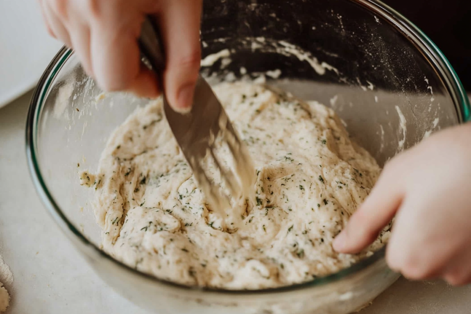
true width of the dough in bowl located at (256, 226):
18.8 centimetres
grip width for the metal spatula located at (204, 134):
3.5 centimetres
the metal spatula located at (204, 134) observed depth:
40.1 centimetres
